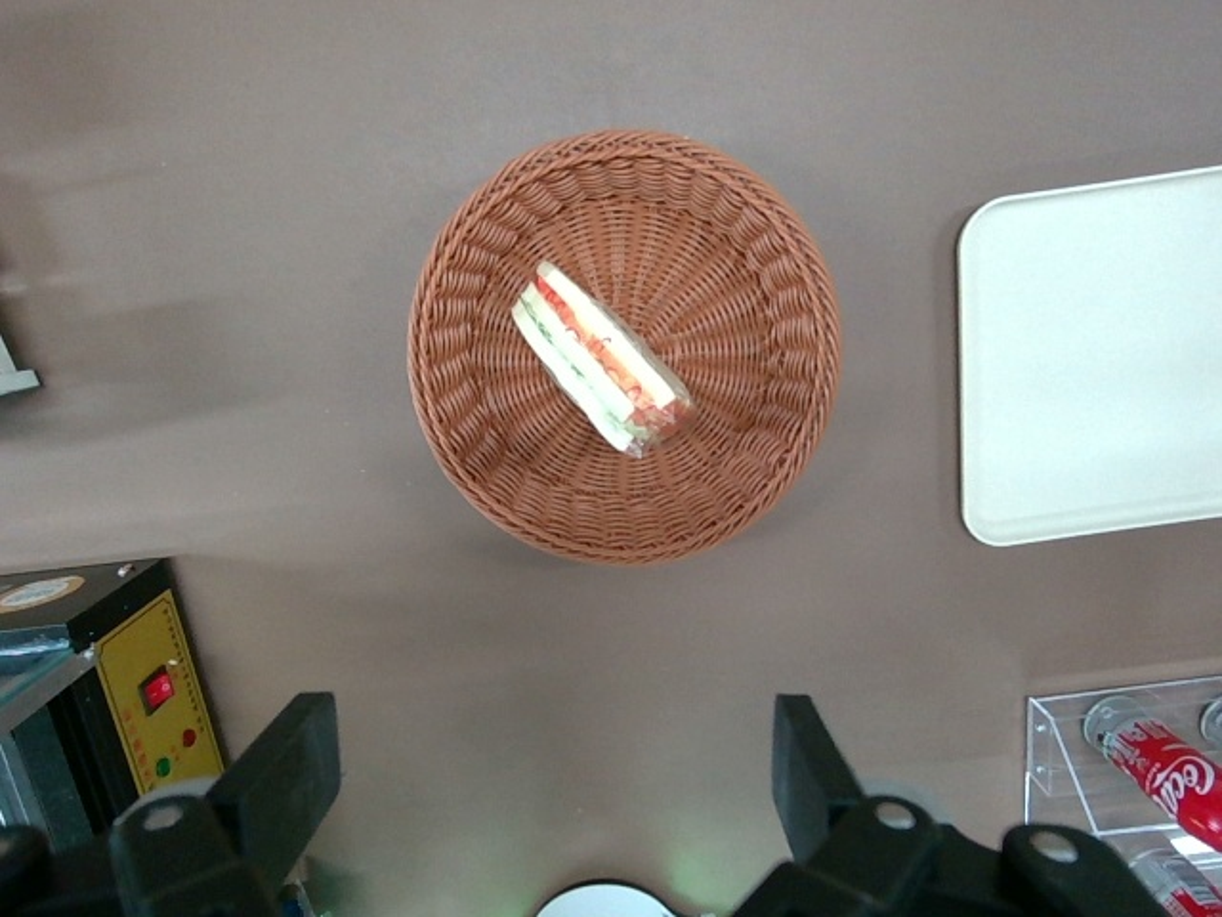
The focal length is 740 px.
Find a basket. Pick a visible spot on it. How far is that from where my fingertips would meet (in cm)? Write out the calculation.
Where the fingertips would meet: pixel (561, 705), depth ~ 16.3 cm
Basket: pixel (764, 459), depth ~ 54.1 cm
Ahead = object depth - fingertip depth = 54.1 - 16.3 = 37.8 cm
Right of the fingertips ~ 12.0 cm
Down from the fingertips ~ -5.9 cm
Straight-line distance = sqrt(ahead**2 + right**2 + down**2) = sqrt(37.8**2 + 12.0**2 + (-5.9)**2) = 40.1 cm
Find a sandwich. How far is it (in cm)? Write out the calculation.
Location: (598, 360)
Edge pixels: (563, 389), (625, 327)
Apparent size = sqrt((625 - 563)**2 + (389 - 327)**2) = 88 px
True size ~ 5.5 cm
Distance from the camera = focal length * true size / apparent size = 740 * 5.5 / 88 = 46.2 cm
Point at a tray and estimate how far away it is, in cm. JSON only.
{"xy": [1089, 363], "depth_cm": 55.9}
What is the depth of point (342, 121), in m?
0.512
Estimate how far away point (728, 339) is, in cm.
54.0
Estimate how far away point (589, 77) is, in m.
0.507
